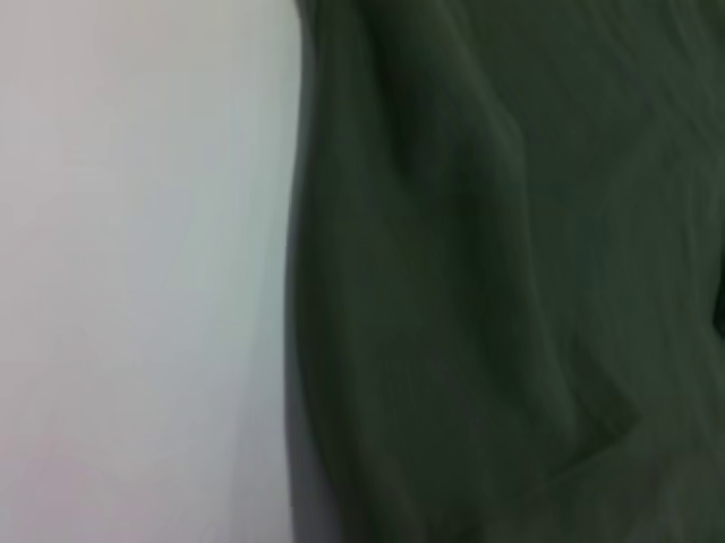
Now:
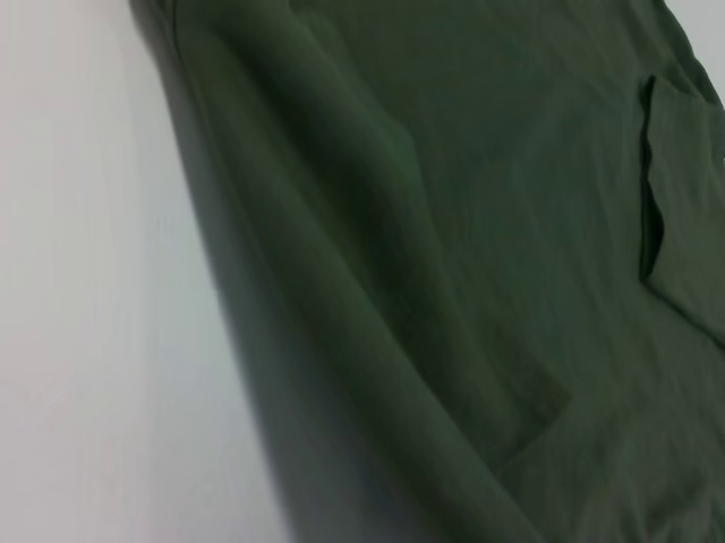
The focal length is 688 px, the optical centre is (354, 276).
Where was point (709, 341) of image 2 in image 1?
out of view
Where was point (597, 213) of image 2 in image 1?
[682, 248]
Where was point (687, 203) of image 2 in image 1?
out of view
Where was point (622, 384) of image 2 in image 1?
[683, 420]
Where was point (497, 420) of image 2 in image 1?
[564, 428]
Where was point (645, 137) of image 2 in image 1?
out of view
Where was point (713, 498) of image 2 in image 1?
out of view
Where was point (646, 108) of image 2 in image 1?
out of view
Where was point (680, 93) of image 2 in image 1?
out of view
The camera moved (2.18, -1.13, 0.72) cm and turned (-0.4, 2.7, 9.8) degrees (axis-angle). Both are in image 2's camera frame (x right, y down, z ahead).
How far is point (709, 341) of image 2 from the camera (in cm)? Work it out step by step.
Same point in image 1: out of view, so can't triangulate
Depth ≈ 40.9 cm
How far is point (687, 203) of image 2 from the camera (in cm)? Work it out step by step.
Same point in image 1: out of view, so can't triangulate
Depth ≈ 45.6 cm
